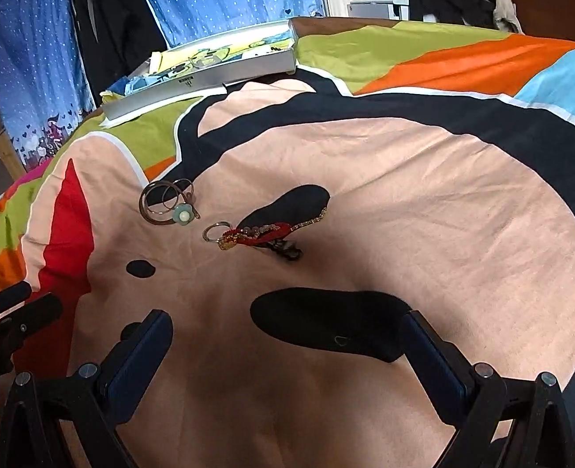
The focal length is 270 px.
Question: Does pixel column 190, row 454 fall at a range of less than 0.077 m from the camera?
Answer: Nope.

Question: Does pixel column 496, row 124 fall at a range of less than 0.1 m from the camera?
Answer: Nope.

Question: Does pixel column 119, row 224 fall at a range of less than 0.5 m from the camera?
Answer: Yep.

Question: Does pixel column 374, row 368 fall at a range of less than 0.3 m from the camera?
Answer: Yep.

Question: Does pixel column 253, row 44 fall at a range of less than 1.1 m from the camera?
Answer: Yep.

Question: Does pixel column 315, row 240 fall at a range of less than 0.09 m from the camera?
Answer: Nope.

